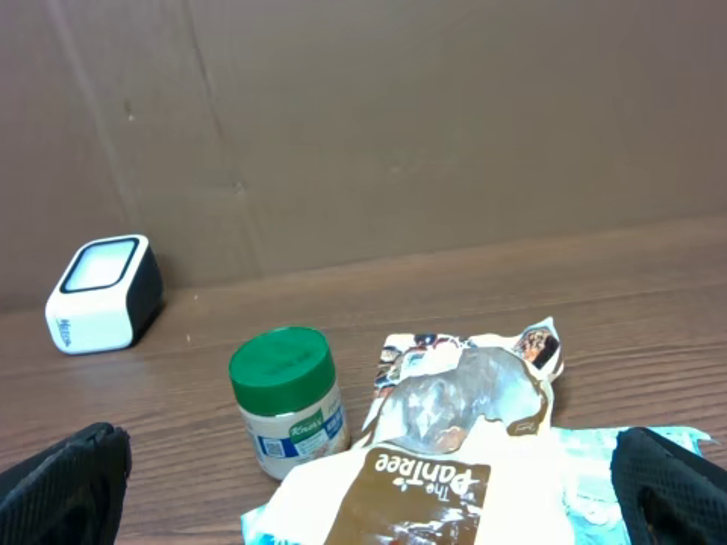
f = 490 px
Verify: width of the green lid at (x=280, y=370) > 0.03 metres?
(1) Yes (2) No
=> 1
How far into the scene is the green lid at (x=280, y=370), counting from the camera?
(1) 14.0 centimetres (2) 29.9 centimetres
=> 2
